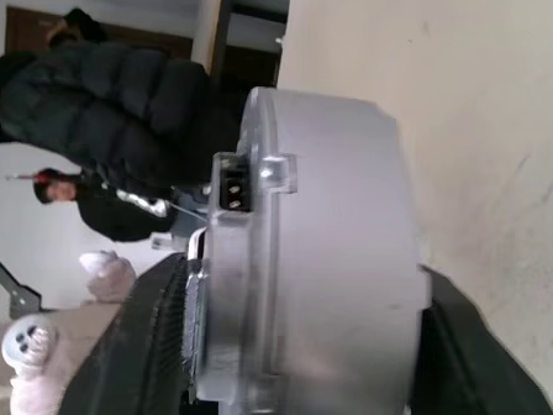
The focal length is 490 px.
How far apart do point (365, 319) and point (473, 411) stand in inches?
0.72

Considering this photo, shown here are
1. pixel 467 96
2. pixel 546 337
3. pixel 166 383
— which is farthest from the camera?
pixel 467 96

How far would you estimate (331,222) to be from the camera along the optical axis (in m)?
0.08

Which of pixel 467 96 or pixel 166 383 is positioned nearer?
pixel 166 383

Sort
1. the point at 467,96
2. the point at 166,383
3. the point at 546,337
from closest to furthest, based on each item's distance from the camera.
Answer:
1. the point at 166,383
2. the point at 546,337
3. the point at 467,96

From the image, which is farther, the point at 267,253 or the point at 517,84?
the point at 517,84

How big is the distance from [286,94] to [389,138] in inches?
0.86

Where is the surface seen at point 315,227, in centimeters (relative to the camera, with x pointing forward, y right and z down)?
(7.8, 0.6, 0.3)

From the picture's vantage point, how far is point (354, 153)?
88 mm

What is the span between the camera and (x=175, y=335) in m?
0.08

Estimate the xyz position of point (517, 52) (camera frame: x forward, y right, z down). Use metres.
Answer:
(0.222, 0.106, -0.069)

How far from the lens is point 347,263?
0.252 feet

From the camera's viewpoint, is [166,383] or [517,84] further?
[517,84]

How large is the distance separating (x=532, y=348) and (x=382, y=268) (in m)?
0.15

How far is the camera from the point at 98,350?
0.07 m

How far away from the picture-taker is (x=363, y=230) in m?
0.08

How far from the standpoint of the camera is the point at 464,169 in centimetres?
24.9

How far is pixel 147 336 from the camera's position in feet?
0.22

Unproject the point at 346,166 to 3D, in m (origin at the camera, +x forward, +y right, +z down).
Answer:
(0.086, 0.012, -0.007)

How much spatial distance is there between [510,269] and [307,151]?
0.531ft

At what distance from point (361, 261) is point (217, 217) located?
2.5cm

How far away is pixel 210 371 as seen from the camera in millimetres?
83
